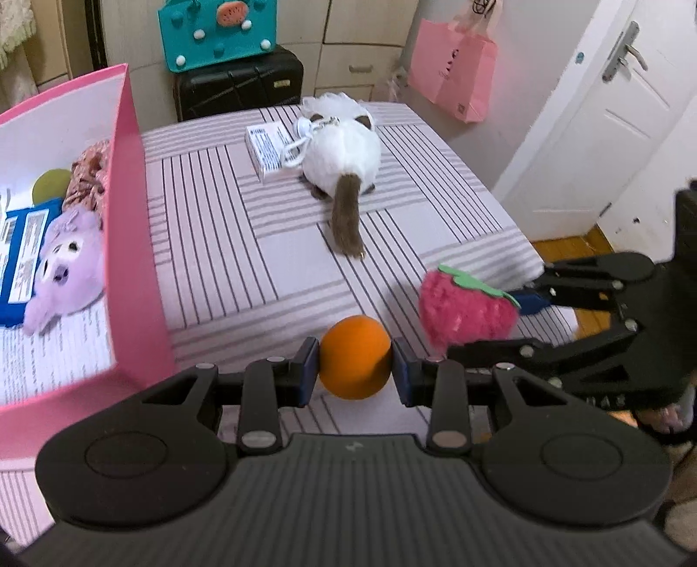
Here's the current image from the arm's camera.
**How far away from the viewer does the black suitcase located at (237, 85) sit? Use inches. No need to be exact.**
It's 27in away.

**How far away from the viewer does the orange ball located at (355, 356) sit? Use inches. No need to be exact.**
It's 5in away.

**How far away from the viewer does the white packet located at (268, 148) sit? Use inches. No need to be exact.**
It's 11in away.

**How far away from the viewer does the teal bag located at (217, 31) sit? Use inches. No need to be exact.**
It's 23in away.

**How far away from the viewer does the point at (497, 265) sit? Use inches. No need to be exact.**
It's 12in away.

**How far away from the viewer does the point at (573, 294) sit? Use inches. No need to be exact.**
It's 7in away.

